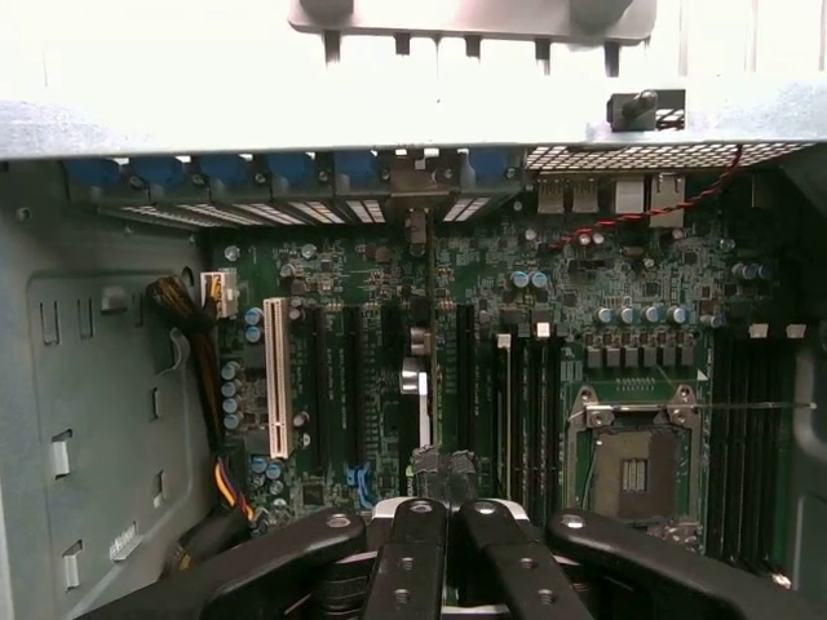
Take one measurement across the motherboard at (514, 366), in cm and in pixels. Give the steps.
Physical size: about 30.8 cm
Edge pixels: (222, 362), (772, 371)
Size in pixels = sqrt((772 - 222)^2 + (371 - 362)^2) = 550 px
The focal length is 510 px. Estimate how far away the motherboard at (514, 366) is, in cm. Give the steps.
Depth = focal length * physical size / size in pixels = 510 * 30.8 / 550 = 28.6 cm
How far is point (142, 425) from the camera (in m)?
0.214
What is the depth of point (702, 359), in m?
0.283
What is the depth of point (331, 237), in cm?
27.6
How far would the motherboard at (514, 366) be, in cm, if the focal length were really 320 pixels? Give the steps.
Depth = focal length * physical size / size in pixels = 320 * 30.8 / 550 = 17.9 cm
